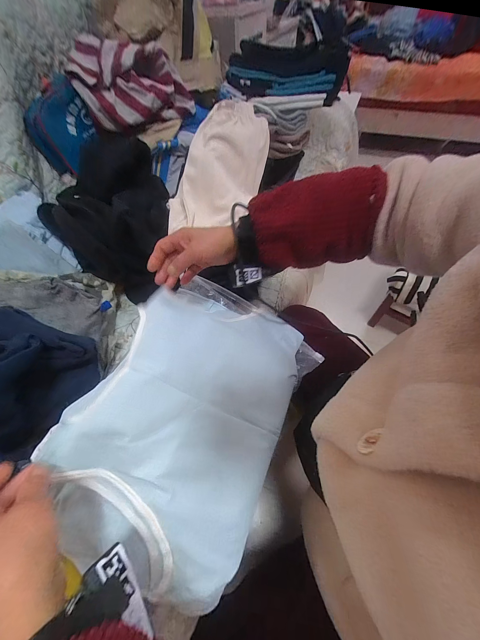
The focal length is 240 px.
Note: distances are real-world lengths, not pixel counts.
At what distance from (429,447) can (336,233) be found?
0.241m

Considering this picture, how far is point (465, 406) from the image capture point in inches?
5.17

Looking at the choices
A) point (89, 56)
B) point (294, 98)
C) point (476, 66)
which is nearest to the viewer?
point (89, 56)

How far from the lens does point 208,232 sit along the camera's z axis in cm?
34.1

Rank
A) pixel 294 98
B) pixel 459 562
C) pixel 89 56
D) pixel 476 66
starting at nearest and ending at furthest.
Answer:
pixel 459 562
pixel 89 56
pixel 294 98
pixel 476 66

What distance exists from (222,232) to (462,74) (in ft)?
6.985

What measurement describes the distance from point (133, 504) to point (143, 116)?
34.65 inches

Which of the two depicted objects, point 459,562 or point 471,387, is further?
point 471,387

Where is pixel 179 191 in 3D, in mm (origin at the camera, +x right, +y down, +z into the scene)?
(-142, -302, 571)

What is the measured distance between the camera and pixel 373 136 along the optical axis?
1.648 metres

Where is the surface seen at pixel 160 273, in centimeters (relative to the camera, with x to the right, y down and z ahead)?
(-12.5, -7.4, 38.4)

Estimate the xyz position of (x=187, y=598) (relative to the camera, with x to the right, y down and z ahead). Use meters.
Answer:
(-0.054, 0.291, 0.254)

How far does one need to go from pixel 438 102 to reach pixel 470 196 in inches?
81.56

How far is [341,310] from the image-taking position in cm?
115.4

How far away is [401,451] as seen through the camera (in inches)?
5.52

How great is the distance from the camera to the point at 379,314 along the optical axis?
96.7 centimetres

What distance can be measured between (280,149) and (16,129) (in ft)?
2.205

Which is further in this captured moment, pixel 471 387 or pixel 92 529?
pixel 92 529

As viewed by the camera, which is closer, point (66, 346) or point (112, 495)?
point (112, 495)

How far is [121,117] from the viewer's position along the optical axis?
638 mm

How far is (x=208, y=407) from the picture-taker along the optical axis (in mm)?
314

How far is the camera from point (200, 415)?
306 millimetres

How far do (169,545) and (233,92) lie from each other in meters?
1.279
